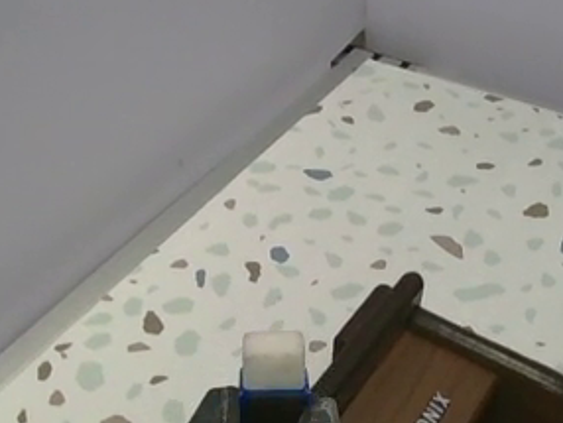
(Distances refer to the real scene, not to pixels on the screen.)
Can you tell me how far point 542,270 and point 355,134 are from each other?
19.1 centimetres

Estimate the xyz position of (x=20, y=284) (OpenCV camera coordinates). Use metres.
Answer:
(-0.159, 0.045, 0.474)

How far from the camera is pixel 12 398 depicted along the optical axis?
42.8 cm

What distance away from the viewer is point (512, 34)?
669mm

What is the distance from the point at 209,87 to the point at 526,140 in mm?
245

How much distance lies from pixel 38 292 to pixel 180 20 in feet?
0.66

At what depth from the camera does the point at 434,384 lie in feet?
0.86

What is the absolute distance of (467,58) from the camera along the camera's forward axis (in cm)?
70.6

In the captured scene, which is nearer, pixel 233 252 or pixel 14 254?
pixel 14 254

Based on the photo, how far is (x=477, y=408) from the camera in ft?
0.84

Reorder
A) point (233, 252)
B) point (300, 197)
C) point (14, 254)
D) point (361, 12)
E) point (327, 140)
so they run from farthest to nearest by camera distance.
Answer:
point (361, 12)
point (327, 140)
point (300, 197)
point (233, 252)
point (14, 254)

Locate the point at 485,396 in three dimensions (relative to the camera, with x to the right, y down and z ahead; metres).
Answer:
(0.071, 0.065, 0.261)

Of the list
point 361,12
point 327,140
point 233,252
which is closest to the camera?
point 233,252

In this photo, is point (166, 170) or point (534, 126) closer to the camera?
point (166, 170)

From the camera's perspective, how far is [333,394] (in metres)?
0.25

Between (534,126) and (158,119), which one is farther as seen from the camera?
(534,126)

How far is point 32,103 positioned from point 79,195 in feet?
0.25

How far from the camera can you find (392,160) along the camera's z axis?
580 millimetres

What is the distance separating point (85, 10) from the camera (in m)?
0.45

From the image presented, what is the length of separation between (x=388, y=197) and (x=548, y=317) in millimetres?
146

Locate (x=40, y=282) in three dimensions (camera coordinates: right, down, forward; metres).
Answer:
(-0.152, 0.045, 0.489)

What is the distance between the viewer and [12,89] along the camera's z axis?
1.395 feet

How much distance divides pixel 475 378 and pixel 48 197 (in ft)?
0.99
